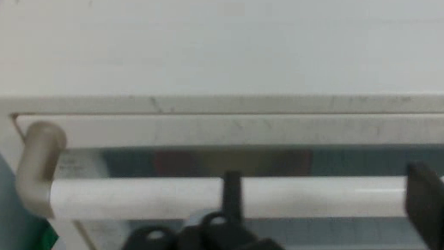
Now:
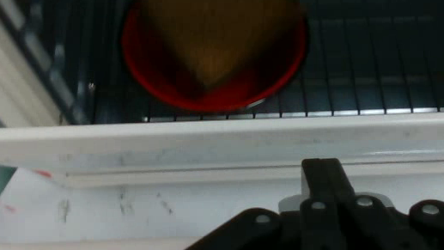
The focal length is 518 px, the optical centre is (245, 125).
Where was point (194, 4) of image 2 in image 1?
hidden
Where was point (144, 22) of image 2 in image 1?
hidden
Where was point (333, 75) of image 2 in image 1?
hidden
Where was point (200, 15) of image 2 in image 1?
hidden
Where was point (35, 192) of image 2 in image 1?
out of view
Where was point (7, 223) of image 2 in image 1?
out of view
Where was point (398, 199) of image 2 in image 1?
out of view
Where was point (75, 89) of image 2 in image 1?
hidden
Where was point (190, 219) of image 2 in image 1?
out of view
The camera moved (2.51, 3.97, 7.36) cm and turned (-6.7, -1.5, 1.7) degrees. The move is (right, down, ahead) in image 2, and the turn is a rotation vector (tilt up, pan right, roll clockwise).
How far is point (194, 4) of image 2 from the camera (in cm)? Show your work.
Same point in image 1: hidden, so can't triangulate
Depth ~ 42.7 cm
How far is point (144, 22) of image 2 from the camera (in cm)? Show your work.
Same point in image 1: hidden, so can't triangulate
Depth ~ 44.1 cm
